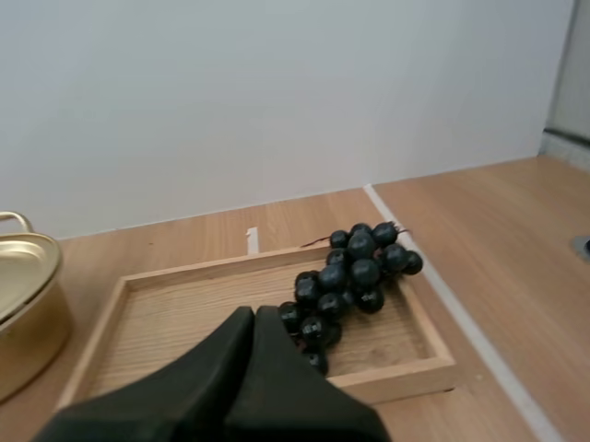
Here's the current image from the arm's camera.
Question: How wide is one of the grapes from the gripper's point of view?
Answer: 2.0 cm or so.

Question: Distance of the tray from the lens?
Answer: About 30.9 cm from the camera.

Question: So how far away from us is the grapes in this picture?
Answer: Maybe 25.9 cm.

